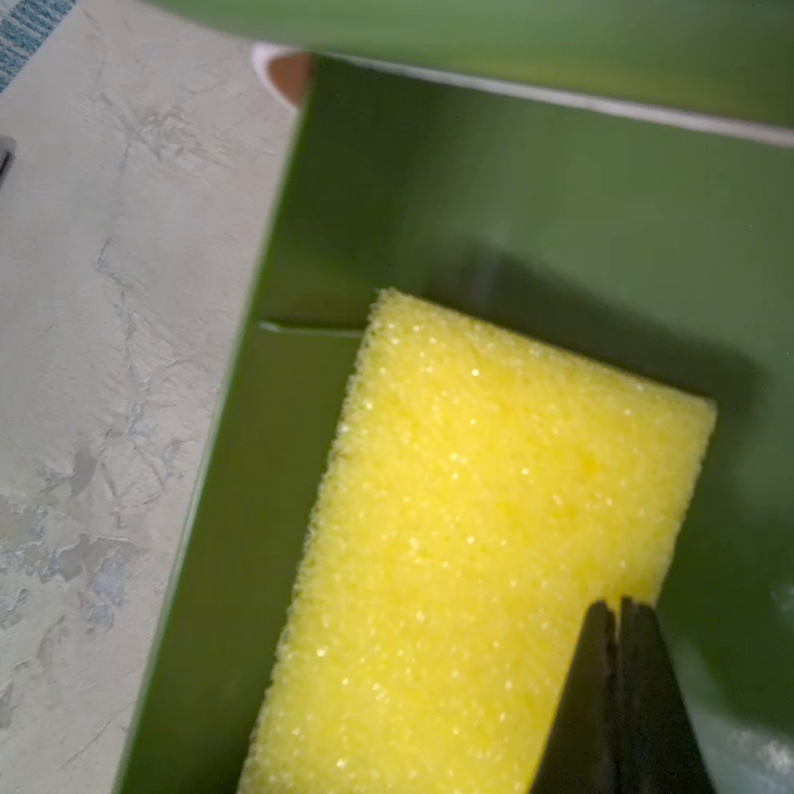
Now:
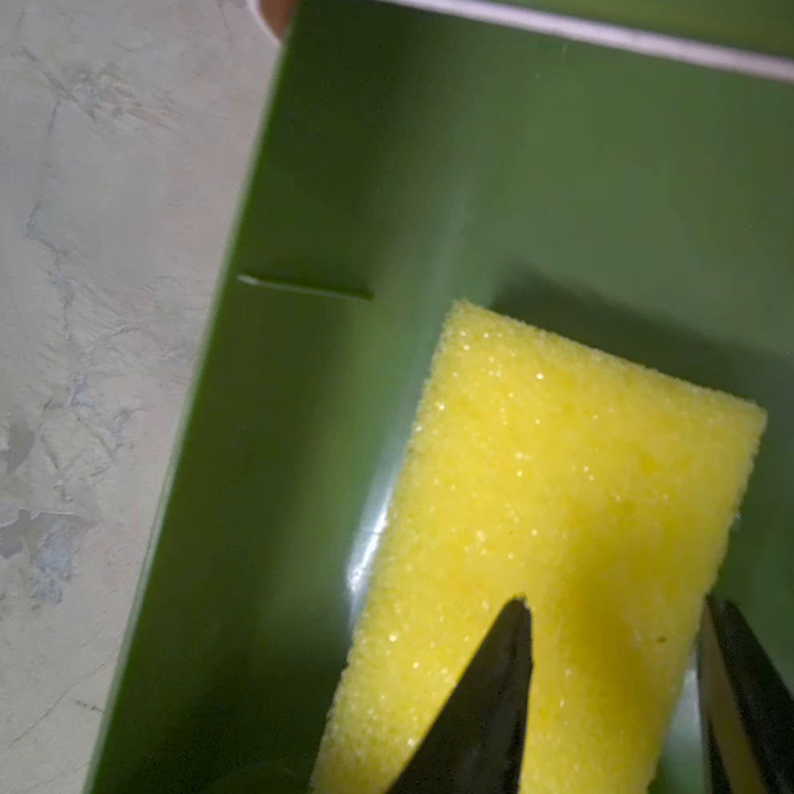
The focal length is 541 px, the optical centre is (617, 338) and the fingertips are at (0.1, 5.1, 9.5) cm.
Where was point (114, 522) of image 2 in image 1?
[161, 550]
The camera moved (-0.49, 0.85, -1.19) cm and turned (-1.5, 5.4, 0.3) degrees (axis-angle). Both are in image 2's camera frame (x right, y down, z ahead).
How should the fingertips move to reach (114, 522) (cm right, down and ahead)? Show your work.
Same point in image 1: (161, 550)
Lens distortion: small
With the camera's turn undone = (161, 550) rotated by (1.5, -5.4, -0.3) degrees = (73, 555)
Shift in x = 73 - 114 = -41 px
Pixels from centre = 73 - 617 = -544 px
Depth = (focal length · move right - pixels from centre · move ahead) / shift = (541 · (-0.49) - (-544) · (-1.19)) / (-41) = (-265.09 - 647.36) / (-41) = -912.45 / (-41) = 22.3 cm
Right of the camera ≈ -20.8 cm
Down from the camera ≈ 7.1 cm
From the fingertips = (right, down, depth) - fingertips = (-20.8, 7.1, 22.3) - (0.1, 5.1, 9.5) = (-20.9, 2.0, 12.8) cm
Between the fingers? no
